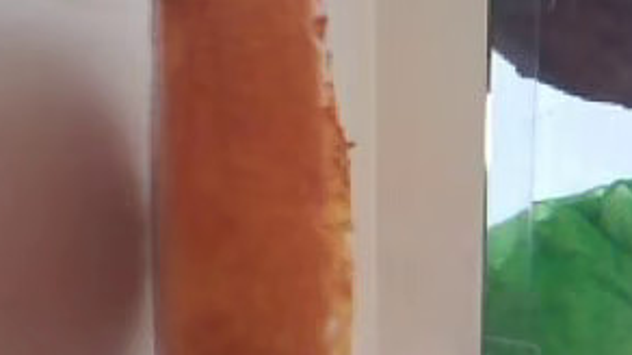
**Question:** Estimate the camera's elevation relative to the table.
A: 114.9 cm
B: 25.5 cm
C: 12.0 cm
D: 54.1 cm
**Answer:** C: 12.0 cm

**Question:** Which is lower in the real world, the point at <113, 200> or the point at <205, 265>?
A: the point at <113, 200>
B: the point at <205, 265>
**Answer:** A: the point at <113, 200>

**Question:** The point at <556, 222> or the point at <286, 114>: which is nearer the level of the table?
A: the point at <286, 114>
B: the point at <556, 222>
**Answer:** B: the point at <556, 222>

